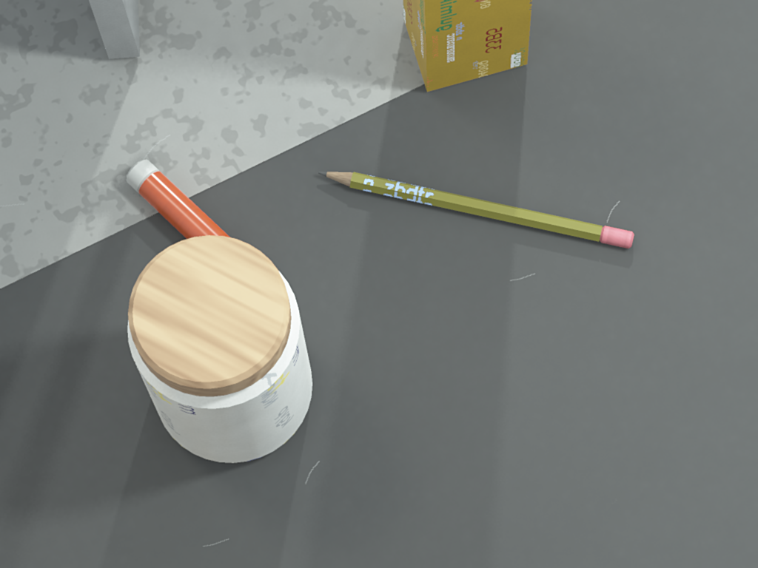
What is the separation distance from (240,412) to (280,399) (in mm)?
23

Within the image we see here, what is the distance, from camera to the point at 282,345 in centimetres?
85.4

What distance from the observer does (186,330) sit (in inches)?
33.53

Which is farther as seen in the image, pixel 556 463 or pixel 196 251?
pixel 556 463

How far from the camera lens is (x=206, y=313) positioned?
85.4 cm

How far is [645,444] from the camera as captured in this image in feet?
3.093

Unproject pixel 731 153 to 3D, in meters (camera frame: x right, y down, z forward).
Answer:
(0.155, -0.058, 0.985)

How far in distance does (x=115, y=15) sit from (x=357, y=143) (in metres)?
0.120

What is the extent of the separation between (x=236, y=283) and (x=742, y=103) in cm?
26.7

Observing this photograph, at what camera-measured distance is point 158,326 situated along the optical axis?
85.3 centimetres

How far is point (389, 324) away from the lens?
3.163 feet

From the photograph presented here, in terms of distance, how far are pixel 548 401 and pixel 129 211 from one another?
7.96 inches

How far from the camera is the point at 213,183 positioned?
0.988m

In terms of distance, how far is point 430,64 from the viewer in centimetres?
97.2

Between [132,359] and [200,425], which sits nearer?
[200,425]

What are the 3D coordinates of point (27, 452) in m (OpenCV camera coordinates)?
(-0.150, 0.072, 0.950)

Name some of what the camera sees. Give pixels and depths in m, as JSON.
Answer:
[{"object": "jar", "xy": [220, 348], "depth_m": 0.849}]
